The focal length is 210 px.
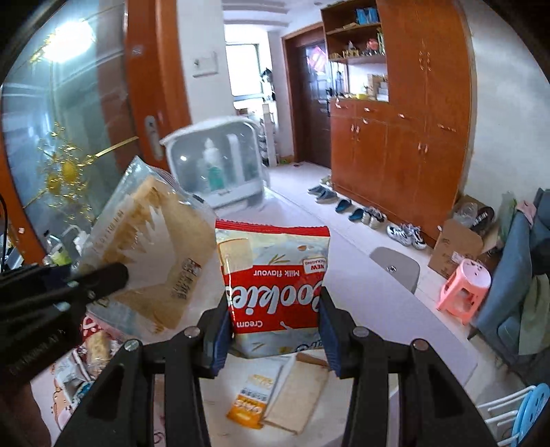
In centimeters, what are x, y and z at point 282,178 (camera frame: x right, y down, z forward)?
(9.0, -76.6, 268.4)

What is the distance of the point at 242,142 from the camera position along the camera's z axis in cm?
51.5

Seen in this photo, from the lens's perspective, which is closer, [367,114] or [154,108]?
[154,108]

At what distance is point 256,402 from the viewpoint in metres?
0.22

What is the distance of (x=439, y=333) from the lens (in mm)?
259

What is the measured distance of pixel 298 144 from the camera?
299.1cm

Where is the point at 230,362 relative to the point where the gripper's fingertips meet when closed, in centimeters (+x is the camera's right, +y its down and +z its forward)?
(-7.2, 16.2, 15.6)

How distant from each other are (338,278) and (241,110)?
10.273ft

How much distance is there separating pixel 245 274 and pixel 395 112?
1.69 metres

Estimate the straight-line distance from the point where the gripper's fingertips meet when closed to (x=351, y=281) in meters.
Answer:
0.30

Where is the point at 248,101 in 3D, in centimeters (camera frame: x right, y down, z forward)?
(-41.9, -205.5, 271.2)

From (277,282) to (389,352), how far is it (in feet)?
0.20

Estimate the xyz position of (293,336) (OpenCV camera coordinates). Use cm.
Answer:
(1.0, 5.3, 10.2)

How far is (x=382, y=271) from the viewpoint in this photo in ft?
1.31

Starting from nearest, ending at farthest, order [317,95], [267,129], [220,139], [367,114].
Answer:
1. [220,139]
2. [367,114]
3. [317,95]
4. [267,129]

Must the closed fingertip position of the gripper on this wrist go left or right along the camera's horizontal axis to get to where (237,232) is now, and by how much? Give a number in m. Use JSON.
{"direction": "left", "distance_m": 0.020}

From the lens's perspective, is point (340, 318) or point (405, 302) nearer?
point (340, 318)

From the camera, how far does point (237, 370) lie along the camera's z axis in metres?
0.28

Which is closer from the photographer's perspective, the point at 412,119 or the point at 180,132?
the point at 180,132

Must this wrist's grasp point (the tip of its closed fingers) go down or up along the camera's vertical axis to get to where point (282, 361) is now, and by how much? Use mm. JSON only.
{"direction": "down", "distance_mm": 155}

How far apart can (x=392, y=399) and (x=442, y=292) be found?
121.6 centimetres

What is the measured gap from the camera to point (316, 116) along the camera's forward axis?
2544mm

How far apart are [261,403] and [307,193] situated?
7.164 feet

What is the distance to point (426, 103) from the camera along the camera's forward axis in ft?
3.00

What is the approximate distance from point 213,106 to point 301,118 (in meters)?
2.66

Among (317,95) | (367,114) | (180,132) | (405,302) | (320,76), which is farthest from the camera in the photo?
(317,95)

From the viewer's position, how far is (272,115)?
109.33 inches
